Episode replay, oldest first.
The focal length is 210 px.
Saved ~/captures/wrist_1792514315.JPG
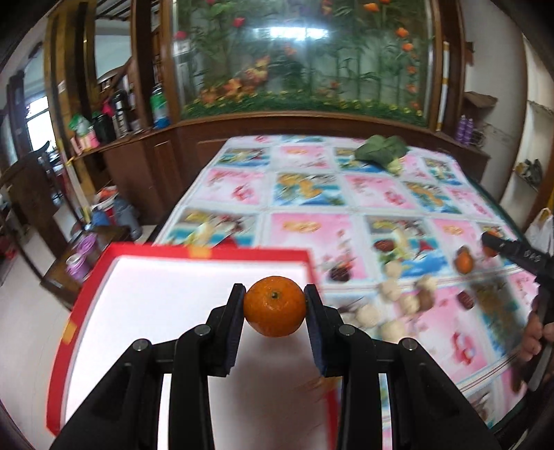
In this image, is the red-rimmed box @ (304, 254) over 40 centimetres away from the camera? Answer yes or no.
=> No.
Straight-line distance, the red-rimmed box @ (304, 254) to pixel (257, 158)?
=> Roughly 32.9 centimetres.
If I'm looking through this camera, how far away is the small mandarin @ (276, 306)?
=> Roughly 9.3 centimetres.
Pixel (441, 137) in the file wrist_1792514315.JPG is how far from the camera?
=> Roughly 98.4 centimetres.
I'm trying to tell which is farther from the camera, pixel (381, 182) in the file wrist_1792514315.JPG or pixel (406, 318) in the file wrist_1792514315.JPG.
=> Pixel (381, 182) in the file wrist_1792514315.JPG.
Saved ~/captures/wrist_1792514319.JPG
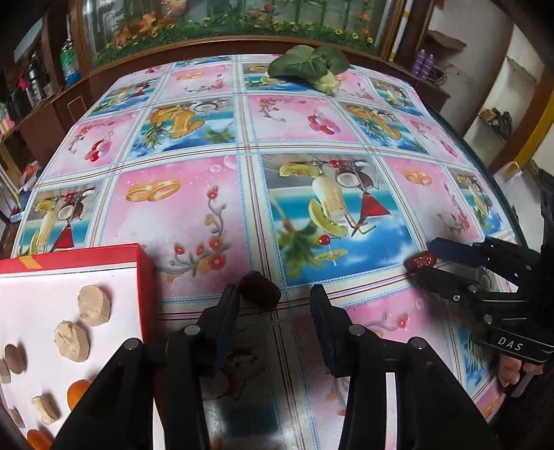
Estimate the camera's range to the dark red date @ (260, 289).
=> Roughly 11.8 centimetres.
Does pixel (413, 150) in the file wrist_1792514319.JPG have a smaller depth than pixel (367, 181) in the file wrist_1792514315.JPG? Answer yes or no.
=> Yes.
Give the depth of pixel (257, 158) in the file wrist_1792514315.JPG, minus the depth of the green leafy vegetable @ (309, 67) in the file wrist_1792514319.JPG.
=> 22.1 centimetres.
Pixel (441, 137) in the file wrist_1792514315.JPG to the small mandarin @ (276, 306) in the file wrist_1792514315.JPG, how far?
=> Roughly 157.4 centimetres.
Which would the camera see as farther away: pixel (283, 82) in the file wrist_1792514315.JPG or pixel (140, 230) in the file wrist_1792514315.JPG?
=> Pixel (140, 230) in the file wrist_1792514315.JPG.
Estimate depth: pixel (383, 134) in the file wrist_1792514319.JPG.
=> Roughly 24.1 centimetres.
